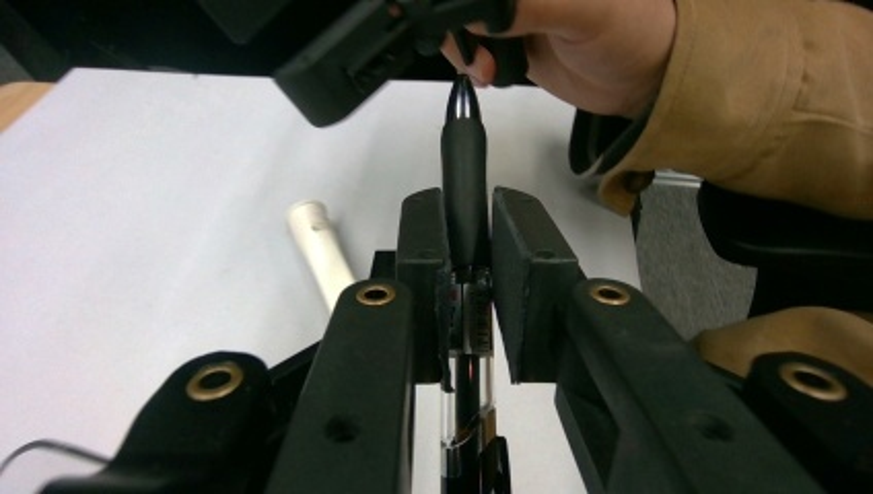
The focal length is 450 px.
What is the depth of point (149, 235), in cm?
29.6
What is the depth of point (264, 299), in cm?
26.3
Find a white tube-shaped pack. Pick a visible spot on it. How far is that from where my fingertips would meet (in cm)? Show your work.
Where the fingertips would meet: at (475, 255), depth ≈ 11.2 cm
White tube-shaped pack: at (309, 225), depth ≈ 26.3 cm
Ahead = object depth - fingertip depth = 26.3 - 11.2 = 15.1 cm
Right of the fingertips ≈ -8.4 cm
Down from the fingertips ≈ -1.5 cm
Straight-line distance = sqrt(ahead^2 + right^2 + down^2) = sqrt(15.1^2 + (-8.4)^2 + (-1.5)^2) = 17.3 cm
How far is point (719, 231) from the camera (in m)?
0.302
